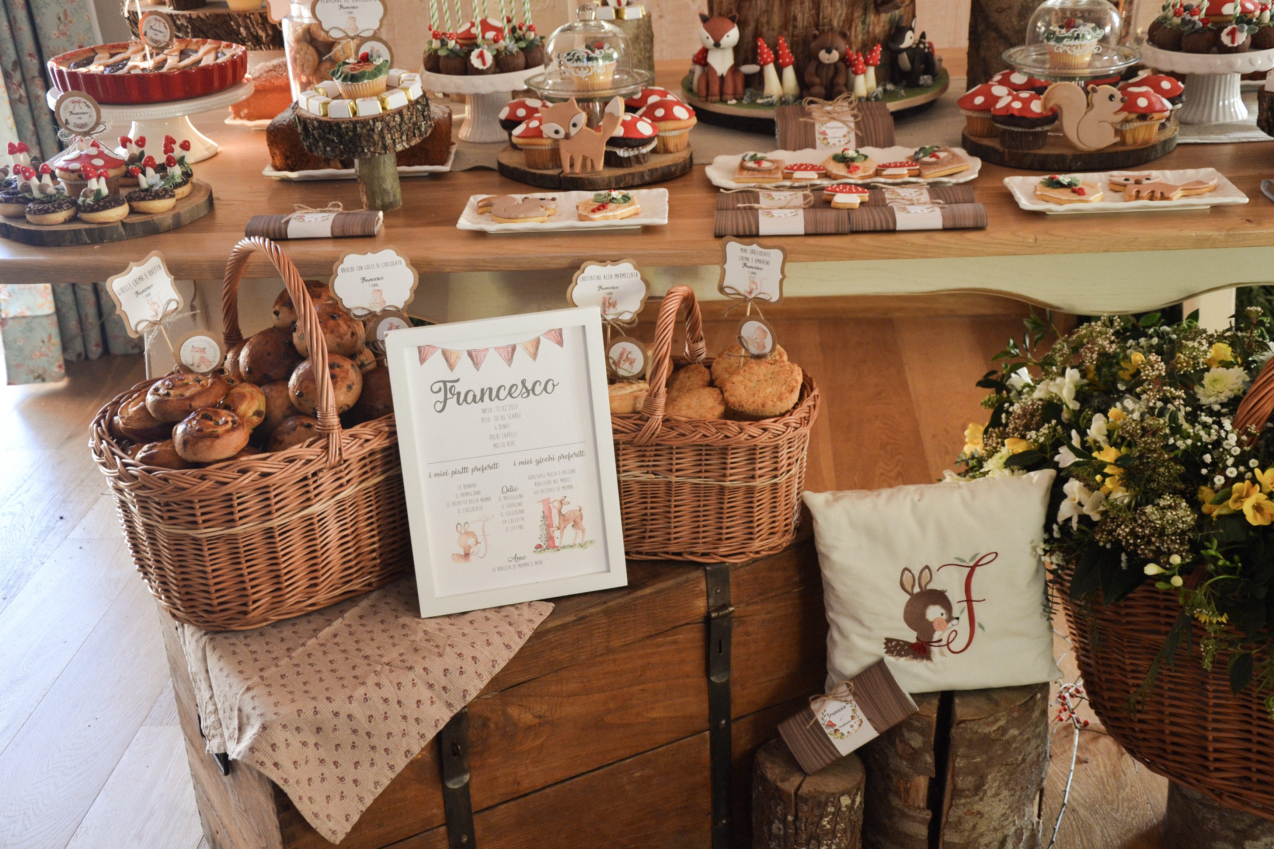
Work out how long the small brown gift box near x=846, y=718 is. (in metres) Estimated 0.13 m.
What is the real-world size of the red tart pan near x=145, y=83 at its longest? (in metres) Around 0.26 m long.
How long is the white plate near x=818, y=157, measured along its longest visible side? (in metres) 0.37 m end to end.
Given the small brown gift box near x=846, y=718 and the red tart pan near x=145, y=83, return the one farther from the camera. The red tart pan is farther.
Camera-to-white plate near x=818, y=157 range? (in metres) Roughly 2.32 m.
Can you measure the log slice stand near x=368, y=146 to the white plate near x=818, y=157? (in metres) Estimated: 0.61 m.
